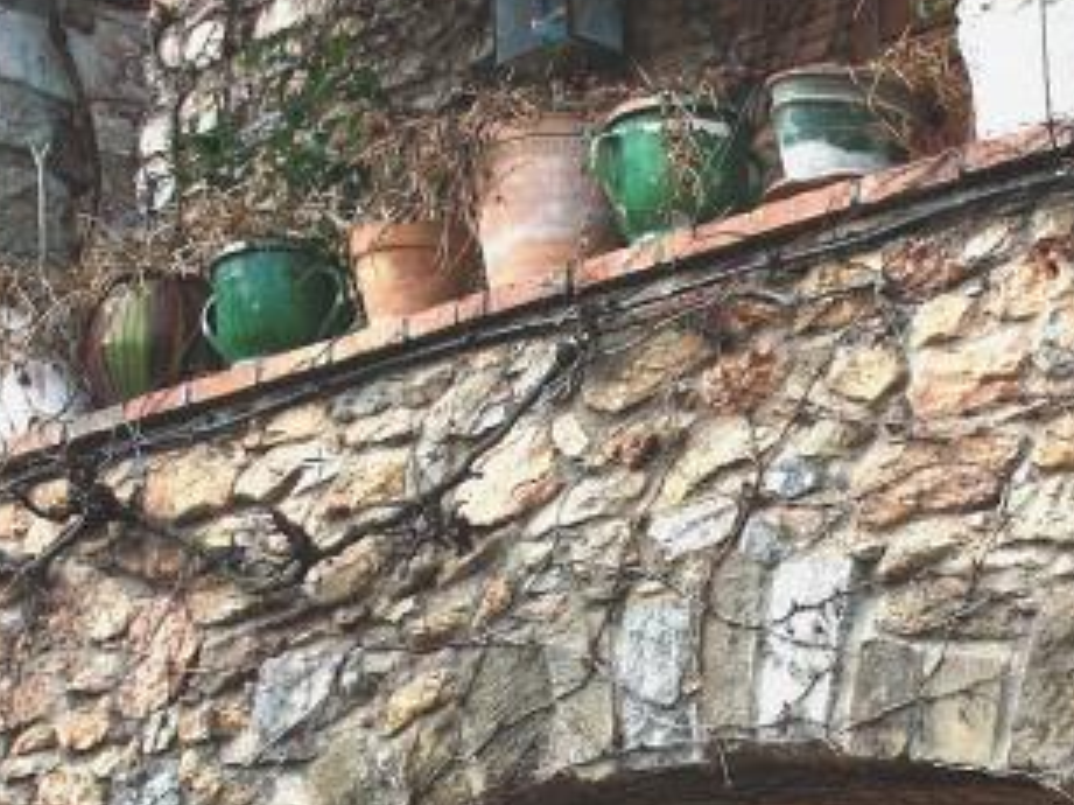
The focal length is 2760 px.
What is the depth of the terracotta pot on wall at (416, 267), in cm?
566.8
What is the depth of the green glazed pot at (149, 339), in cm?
626.2
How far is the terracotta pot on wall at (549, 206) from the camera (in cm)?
542.6
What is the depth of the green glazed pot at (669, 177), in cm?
520.3
